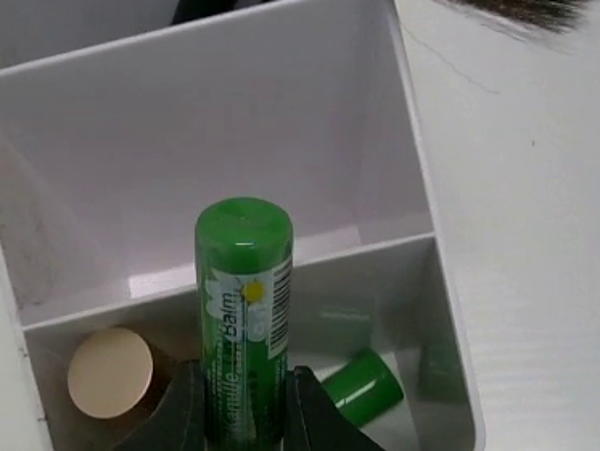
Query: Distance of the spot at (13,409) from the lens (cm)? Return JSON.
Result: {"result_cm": 21.4}
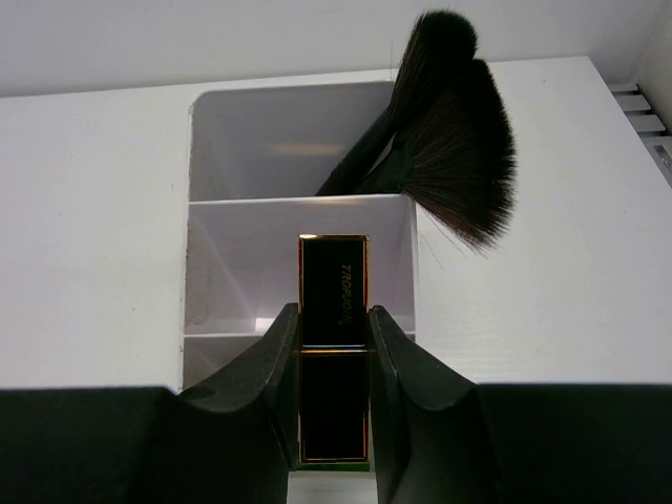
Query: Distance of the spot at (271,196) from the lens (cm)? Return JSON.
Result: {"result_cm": 23.3}
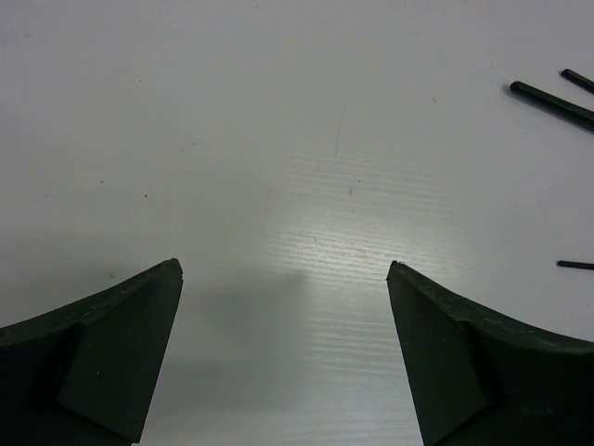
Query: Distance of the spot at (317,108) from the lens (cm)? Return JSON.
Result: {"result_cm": 23.5}
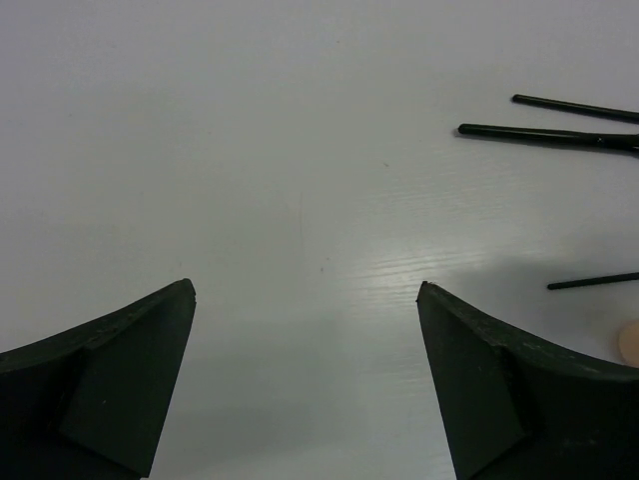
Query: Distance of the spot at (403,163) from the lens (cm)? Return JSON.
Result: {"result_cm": 29.7}
